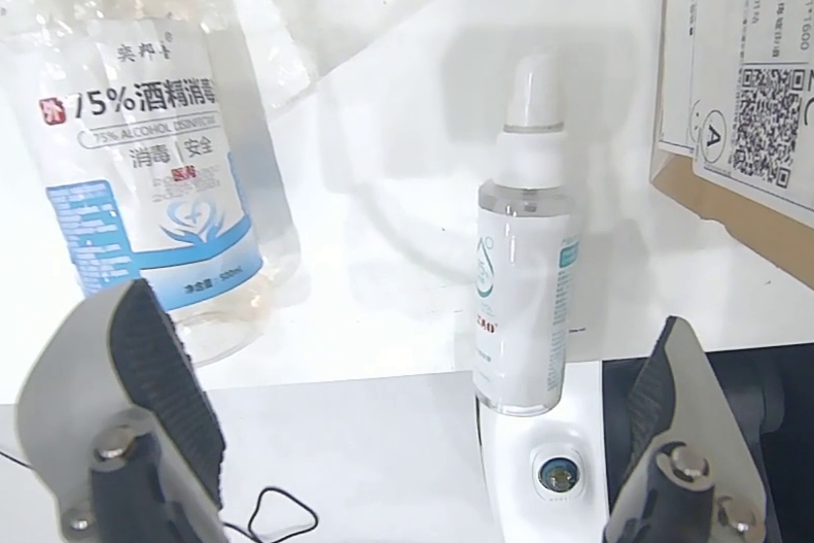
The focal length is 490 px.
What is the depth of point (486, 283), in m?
0.192
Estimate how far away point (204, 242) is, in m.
0.168
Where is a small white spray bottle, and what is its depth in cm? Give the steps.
Location: (528, 211)
Edges: (522, 415), (533, 55)
Span in pixels = √((533 - 522)² + (415 - 55)²) = 360 px
Actual span ≈ 13.7 cm
Distance from the camera = focal length × actual span / span in pixels = 490 × 13.7 / 360 = 18.6 cm
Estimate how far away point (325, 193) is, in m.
0.211
